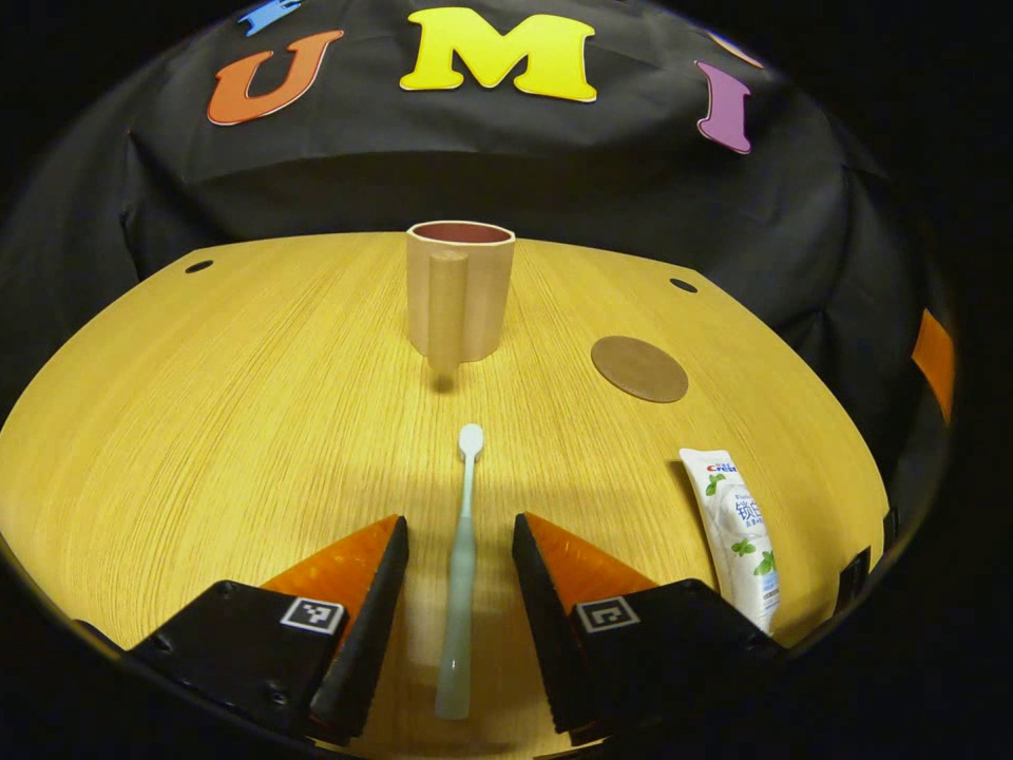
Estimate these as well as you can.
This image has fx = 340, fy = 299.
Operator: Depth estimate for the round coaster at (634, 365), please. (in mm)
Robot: approximately 254 mm
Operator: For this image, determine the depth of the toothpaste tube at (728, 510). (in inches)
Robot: approximately 5 in
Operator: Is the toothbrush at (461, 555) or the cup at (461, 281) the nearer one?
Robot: the toothbrush
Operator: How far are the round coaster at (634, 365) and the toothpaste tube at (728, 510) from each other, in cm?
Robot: approximately 16 cm
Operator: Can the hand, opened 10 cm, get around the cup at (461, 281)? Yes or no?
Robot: yes
